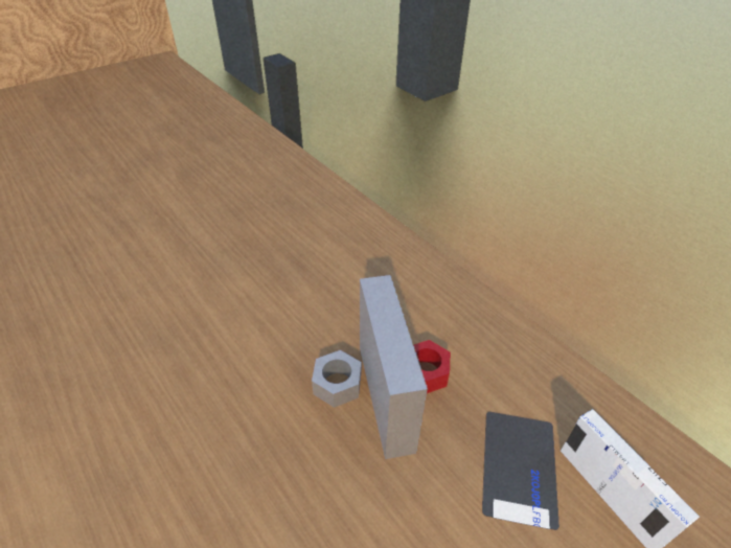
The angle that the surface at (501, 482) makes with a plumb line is 90°.
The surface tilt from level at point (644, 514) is 90°.
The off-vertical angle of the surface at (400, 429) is 0°.
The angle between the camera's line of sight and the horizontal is 43°.
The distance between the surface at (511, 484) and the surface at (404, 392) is 124 millimeters.
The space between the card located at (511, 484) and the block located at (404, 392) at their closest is 52 millimeters.
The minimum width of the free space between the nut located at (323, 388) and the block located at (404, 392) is 4 millimeters.
